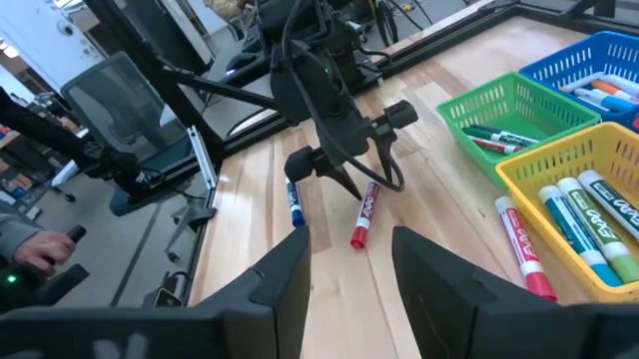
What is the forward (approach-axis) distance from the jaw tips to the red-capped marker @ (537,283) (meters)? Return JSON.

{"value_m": 0.127}

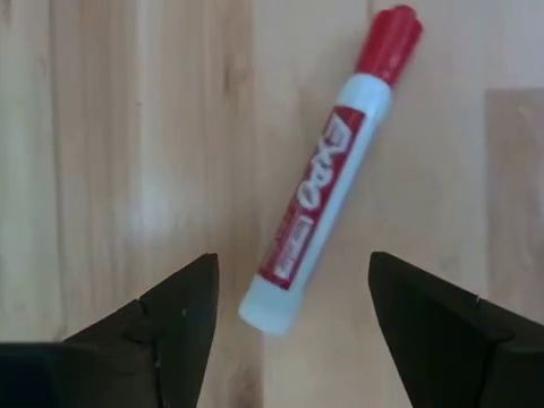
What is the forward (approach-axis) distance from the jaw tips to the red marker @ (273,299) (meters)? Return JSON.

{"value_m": 0.014}

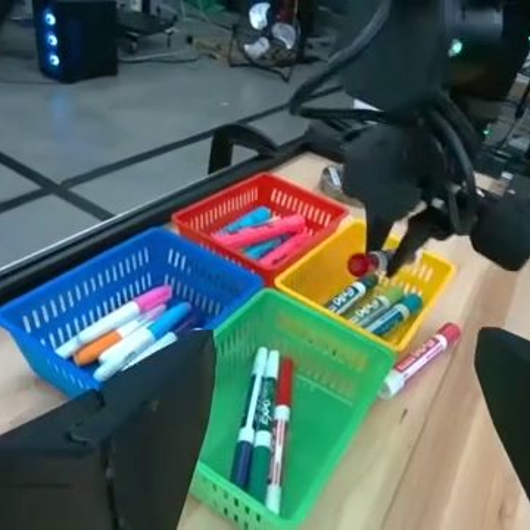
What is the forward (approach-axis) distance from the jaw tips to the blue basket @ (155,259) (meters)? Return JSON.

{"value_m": 0.296}

